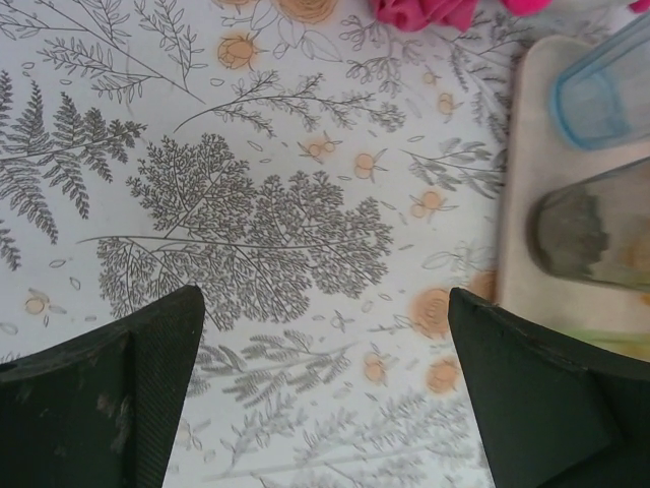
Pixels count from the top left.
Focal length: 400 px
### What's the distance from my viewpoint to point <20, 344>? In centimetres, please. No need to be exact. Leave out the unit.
18

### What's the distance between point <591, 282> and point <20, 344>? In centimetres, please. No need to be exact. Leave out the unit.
30

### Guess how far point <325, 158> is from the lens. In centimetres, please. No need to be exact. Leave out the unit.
23

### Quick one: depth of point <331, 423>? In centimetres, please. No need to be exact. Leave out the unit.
22

